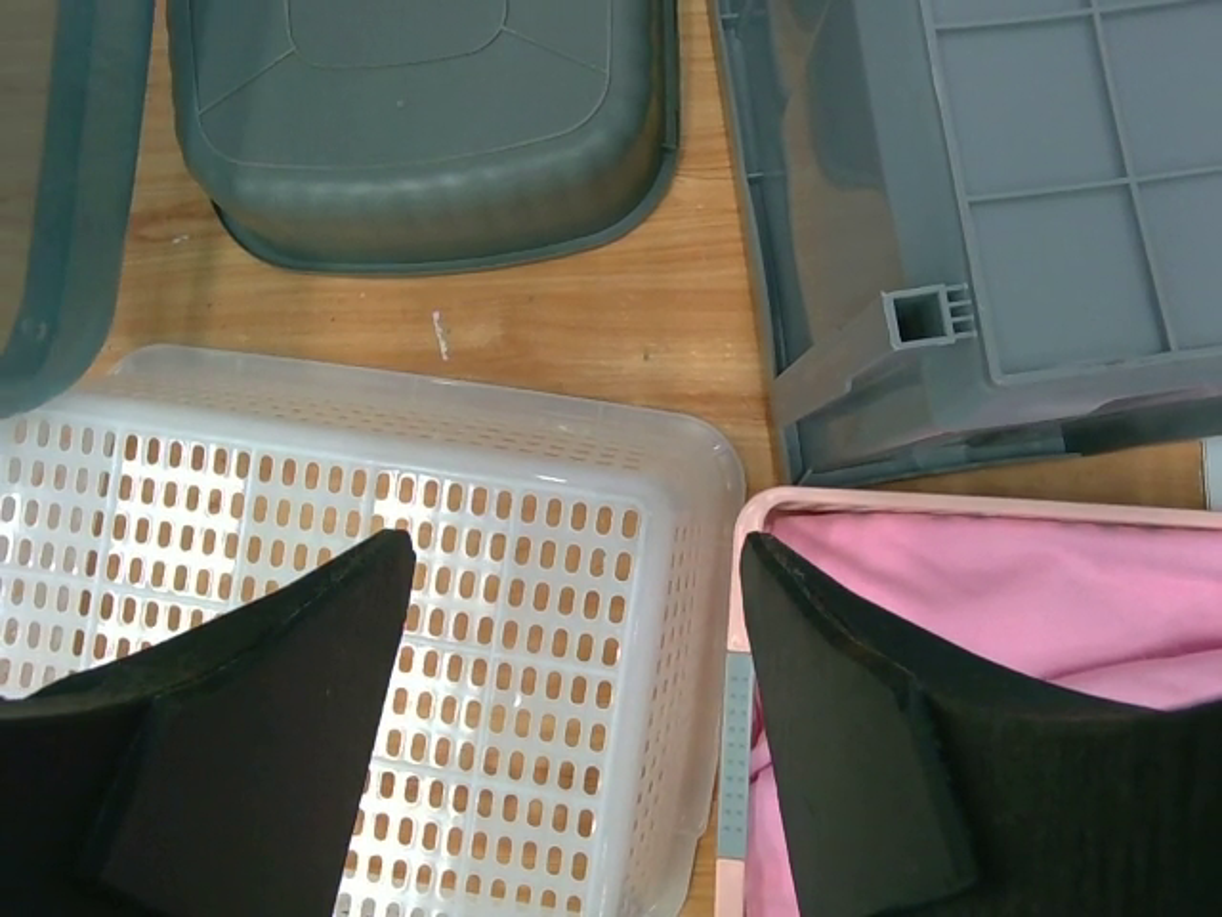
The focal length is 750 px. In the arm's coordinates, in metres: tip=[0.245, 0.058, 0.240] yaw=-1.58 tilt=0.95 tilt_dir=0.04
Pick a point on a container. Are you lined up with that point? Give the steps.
Container: pixel (982, 182)
Spot straight below the gripper: (612, 534)
Gap right in the picture ≈ 0.106 m
Gap up in the picture ≈ 0.099 m
Picture right, in the arm's axes = (cos(yaw), sin(yaw)) = (cos(-1.58), sin(-1.58)) = (-0.009, -1.000)
Picture up, in the arm's axes = (-sin(yaw), cos(yaw)) = (1.000, -0.009)
Move = gap right × picture right + gap up × picture up = 0.106 × (-0.009, -1.000) + 0.099 × (1.000, -0.009) = (0.098, -0.107) m
Target = tip + move = (0.245, 0.058) + (0.098, -0.107) = (0.343, -0.049) m
Distance to move = √(0.098² + (-0.107)²) = 0.145 m
Lined up (within 0.02 m)? 0.145 ≥ 0.02, so no
